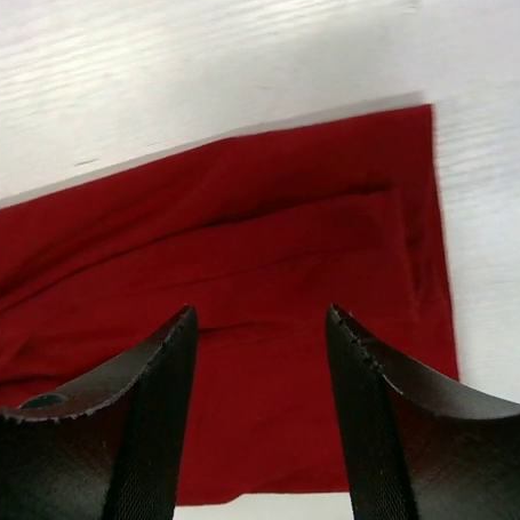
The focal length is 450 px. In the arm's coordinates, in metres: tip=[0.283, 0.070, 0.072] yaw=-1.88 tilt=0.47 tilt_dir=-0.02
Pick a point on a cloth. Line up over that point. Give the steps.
Cloth: at (263, 229)
Going straight down, the gripper lands at: (280, 246)
Error right in the image ≈ -0.008 m
Error up in the image ≈ 0.007 m
Image right, in the arm's axes = (cos(yaw), sin(yaw)) = (cos(-1.88), sin(-1.88)) = (-0.304, -0.953)
Image up, in the arm's axes = (-sin(yaw), cos(yaw)) = (0.953, -0.304)
Move = error right × image right + error up × image up = -0.008 × (-0.304, -0.953) + 0.007 × (0.953, -0.304) = (0.009, 0.005) m
Target = tip + move = (0.283, 0.070) + (0.009, 0.005) = (0.292, 0.075) m
Distance to move = √(0.009² + 0.005²) = 0.010 m
Already lined up (within 0.02 m)? 0.010 < 0.02, so yes
